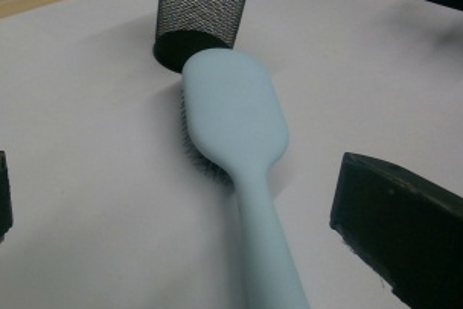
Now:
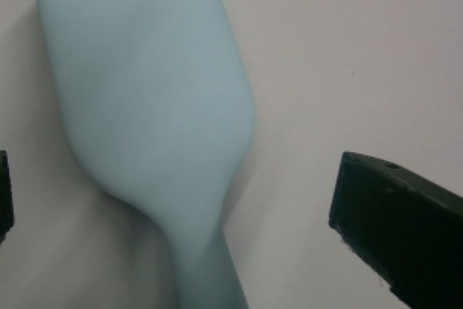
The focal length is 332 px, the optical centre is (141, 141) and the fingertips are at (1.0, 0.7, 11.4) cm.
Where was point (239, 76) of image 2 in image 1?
[280, 117]
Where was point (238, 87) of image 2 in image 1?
[279, 121]
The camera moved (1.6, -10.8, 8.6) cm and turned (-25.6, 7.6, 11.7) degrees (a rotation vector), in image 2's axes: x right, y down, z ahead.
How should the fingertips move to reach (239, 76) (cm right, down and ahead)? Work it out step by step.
In image 1: (280, 117)
Lens distortion: small
Without the rotation = (280, 117) rotated by (25.6, -7.6, -11.7) degrees = (224, -71)
Shift in y = -71 - 76 = -147 px
Pixels from centre = -71 - 141 = -212 px
Depth = (focal length × move down - pixels from centre × move ahead) / shift = (332 × (-10.8) - (-212) × 8.6) / (-147) = (-3585.6 - (-1823.2)) / (-147) = -1762.4 / (-147) = 12.0 cm
Right of the camera = (x - centre x) × depth / focal length = (239 - 141) × 12.0 / 332 = 3.5 cm
Down from the camera = (y - centre y) × depth / focal length = (76 - 141) × 12.0 / 332 = -2.3 cm
Offset = (right, down, depth) - fingertips = (3.5, -2.3, 12.0) - (1.0, 0.7, 11.4) = (2.5, -3.0, 0.6) cm
If I closed now, would that point be between the fingertips? no
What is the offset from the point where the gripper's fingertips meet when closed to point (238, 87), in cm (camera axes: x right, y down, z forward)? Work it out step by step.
In image 1: (279, 121)
Lens distortion: small
Without the rotation = (279, 121) rotated by (25.6, -7.6, -11.7) degrees = (223, -66)
Shift in y = -66 - 87 = -153 px
Pixels from centre = -66 - 141 = -207 px
Depth = (focal length × move down - pixels from centre × move ahead) / shift = (332 × (-10.8) - (-207) × 8.6) / (-153) = (-3585.6 - (-1780.2)) / (-153) = -1805.4 / (-153) = 11.8 cm
Right of the camera = (x - centre x) × depth / focal length = (238 - 141) × 11.8 / 332 = 3.4 cm
Down from the camera = (y - centre y) × depth / focal length = (87 - 141) × 11.8 / 332 = -1.9 cm
Offset = (right, down, depth) - fingertips = (3.4, -1.9, 11.8) - (1.0, 0.7, 11.4) = (2.4, -2.6, 0.4) cm
If I closed now, would that point be between the fingertips? no
